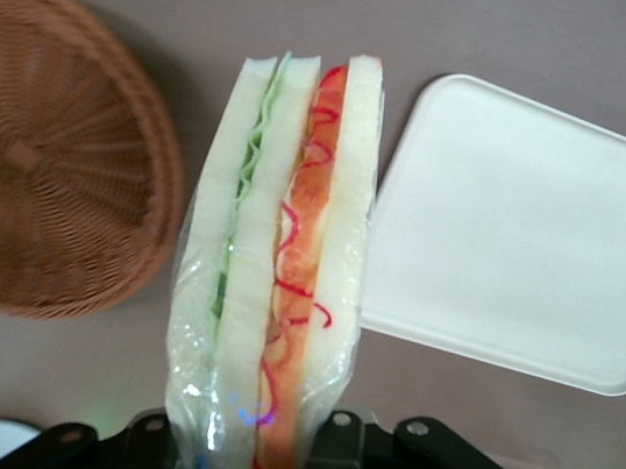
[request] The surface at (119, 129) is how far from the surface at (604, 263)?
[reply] 485 millimeters.
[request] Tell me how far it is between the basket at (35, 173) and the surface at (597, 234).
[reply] 536 millimeters.
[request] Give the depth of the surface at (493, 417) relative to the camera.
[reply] 549 millimeters.
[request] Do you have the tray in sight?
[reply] Yes.
